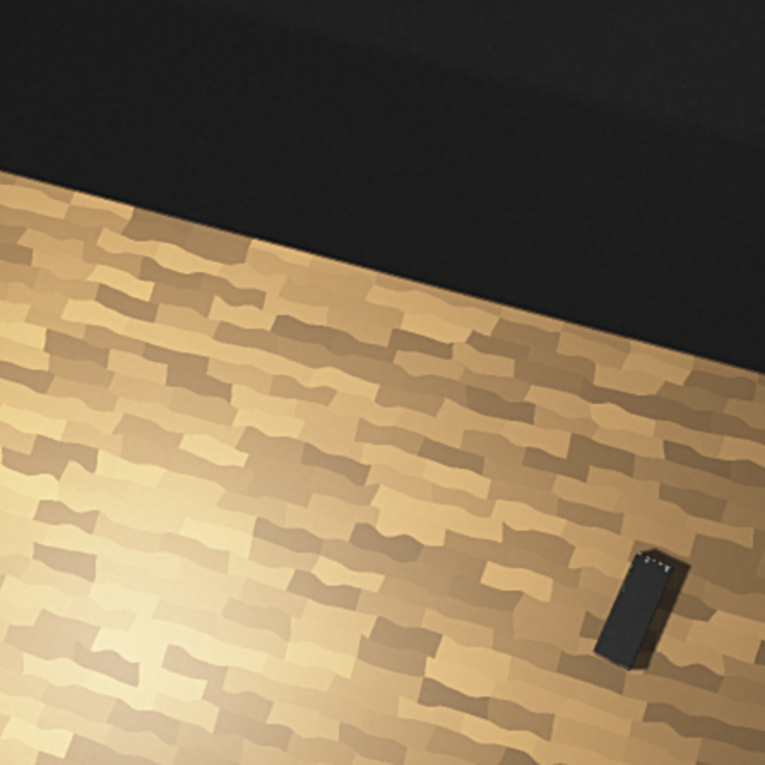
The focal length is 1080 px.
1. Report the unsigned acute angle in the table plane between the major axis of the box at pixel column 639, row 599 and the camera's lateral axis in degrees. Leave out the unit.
63
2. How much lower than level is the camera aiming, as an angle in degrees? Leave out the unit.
77
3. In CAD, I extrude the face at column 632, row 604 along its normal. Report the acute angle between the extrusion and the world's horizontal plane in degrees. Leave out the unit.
90
